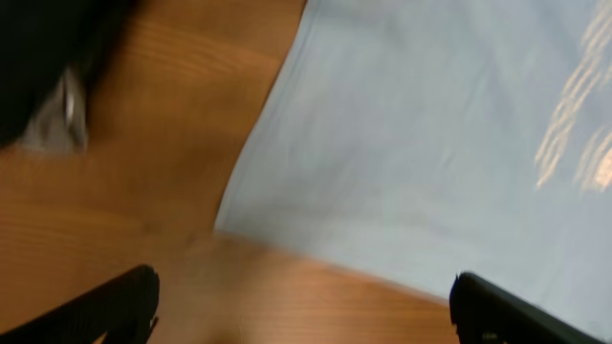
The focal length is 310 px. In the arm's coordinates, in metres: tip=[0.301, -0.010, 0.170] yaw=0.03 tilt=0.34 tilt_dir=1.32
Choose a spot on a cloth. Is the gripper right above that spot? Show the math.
Cloth: pixel (422, 175)
Spot straight below the gripper: (286, 185)
Gap right in the image ≈ 0.122 m
Gap up in the image ≈ 0.008 m
Image right, in the arm's axes = (cos(yaw), sin(yaw)) = (cos(0.03), sin(0.03)) = (1.000, 0.030)
Image up, in the arm's axes = (-sin(yaw), cos(yaw)) = (-0.030, 1.000)
Move = gap right · image right + gap up · image up = 0.122 · (1.000, 0.030) + 0.008 · (-0.030, 1.000) = (0.122, 0.012) m
New position = tip + move = (0.301, -0.010) + (0.122, 0.012) = (0.423, 0.002) m
Distance to move = √(0.122² + 0.012²) = 0.123 m
Lined up (within 0.02 m)? 0.123 ≥ 0.02, so no
